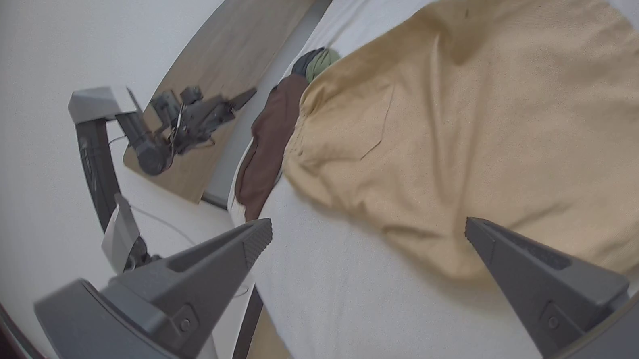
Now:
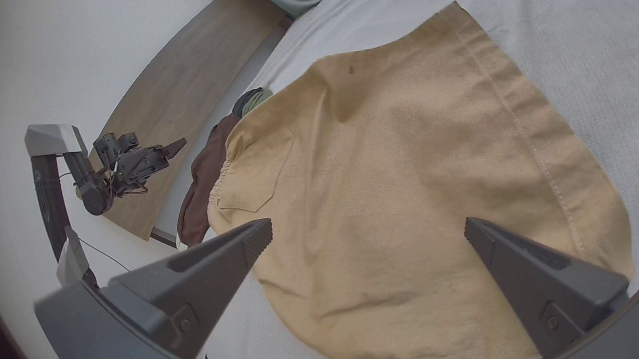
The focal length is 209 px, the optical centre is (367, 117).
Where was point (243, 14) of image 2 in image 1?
out of view
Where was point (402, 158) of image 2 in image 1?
[541, 93]
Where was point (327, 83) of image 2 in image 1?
[444, 25]
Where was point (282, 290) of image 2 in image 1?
[423, 233]
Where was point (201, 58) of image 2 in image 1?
[250, 24]
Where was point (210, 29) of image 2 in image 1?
out of view
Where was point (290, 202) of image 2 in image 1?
[410, 144]
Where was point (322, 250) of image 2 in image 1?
[465, 186]
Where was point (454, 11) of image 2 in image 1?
out of view
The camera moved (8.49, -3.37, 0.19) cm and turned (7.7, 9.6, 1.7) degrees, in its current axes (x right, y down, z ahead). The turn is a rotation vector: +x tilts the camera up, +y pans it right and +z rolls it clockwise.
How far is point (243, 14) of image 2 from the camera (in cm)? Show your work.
In image 1: out of view, so can't triangulate
Depth by eye ≈ 107.3 cm
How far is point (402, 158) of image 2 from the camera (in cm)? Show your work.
In image 1: (541, 93)
Lens distortion: too large to triangulate
Depth by eye ≈ 15.2 cm
